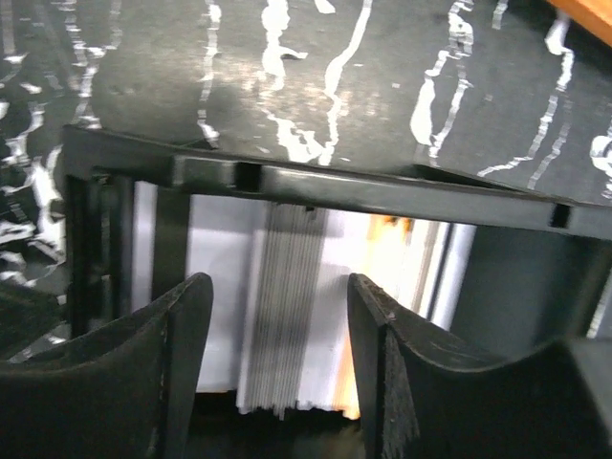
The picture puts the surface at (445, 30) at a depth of 17.6 cm.
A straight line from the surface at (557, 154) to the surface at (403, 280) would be 10.4 cm long.
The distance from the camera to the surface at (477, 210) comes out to 11.8 cm.
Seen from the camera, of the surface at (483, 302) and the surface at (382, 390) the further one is the surface at (483, 302).
